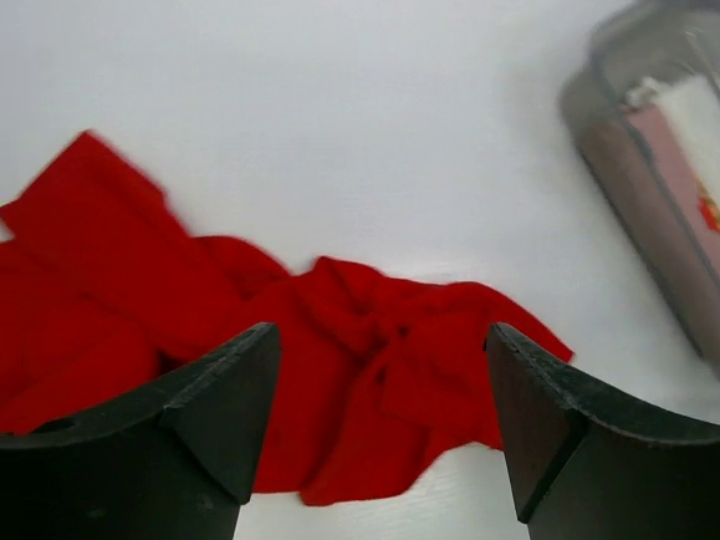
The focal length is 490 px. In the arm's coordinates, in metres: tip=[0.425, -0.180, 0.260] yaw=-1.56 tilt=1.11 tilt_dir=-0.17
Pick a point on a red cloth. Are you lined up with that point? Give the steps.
Red cloth: at (115, 299)
Where the gripper would land if lowered straight down: (287, 356)
Gap right in the picture ≈ -0.117 m
Gap up in the picture ≈ 0.035 m
Picture right, in the arm's axes = (cos(yaw), sin(yaw)) = (cos(-1.56), sin(-1.56)) = (0.011, -1.000)
Picture up, in the arm's axes = (-sin(yaw), cos(yaw)) = (1.000, 0.011)
Move = gap right * picture right + gap up * picture up = -0.117 * (0.011, -1.000) + 0.035 * (1.000, 0.011) = (0.034, 0.117) m
Target = tip + move = (0.425, -0.180) + (0.034, 0.117) = (0.459, -0.063) m
Length of the move = sqrt(0.034^2 + 0.117^2) = 0.122 m
Lined up (within 0.02 m)? 0.122 >= 0.02, so no
